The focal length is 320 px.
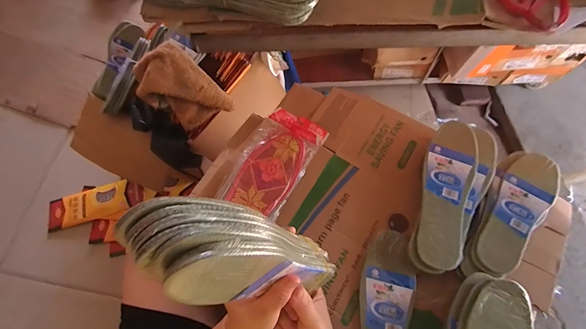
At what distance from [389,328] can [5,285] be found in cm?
109.3

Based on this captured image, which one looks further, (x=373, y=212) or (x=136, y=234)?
(x=373, y=212)

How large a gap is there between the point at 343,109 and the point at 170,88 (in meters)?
0.378

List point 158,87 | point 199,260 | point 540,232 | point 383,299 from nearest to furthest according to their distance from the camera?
point 199,260
point 383,299
point 540,232
point 158,87

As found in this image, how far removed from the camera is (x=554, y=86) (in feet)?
3.977

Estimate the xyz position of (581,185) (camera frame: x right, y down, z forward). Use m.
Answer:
(1.175, 0.087, 1.334)

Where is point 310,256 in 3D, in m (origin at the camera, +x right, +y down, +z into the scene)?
(0.018, 0.095, 0.336)

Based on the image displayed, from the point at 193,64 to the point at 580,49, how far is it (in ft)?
3.336

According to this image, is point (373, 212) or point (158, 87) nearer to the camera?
point (373, 212)

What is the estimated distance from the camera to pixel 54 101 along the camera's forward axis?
119.8 centimetres

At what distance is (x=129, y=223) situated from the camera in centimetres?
21.3

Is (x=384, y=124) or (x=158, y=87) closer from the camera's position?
(x=384, y=124)

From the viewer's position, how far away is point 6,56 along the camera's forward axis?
4.273 ft

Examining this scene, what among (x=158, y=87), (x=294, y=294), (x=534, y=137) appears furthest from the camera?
(x=534, y=137)

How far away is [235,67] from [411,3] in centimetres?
58.5

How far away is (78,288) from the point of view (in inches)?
38.94

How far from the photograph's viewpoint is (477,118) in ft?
4.017

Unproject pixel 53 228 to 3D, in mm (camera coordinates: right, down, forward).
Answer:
(-723, 193, 970)

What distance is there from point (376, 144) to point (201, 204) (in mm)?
423

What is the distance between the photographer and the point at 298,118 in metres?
0.590

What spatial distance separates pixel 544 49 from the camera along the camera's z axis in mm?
893

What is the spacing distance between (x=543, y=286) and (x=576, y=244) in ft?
2.565

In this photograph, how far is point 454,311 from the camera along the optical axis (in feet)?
1.406
